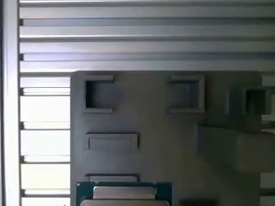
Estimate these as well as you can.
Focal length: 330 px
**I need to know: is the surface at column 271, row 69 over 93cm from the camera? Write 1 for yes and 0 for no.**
0

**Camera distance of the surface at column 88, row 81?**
around 34.8cm

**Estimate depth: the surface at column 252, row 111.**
around 37.7cm

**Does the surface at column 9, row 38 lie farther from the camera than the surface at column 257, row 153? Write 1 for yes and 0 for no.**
1

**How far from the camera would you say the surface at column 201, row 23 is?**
around 39.5cm

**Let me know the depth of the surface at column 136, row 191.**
around 16.0cm

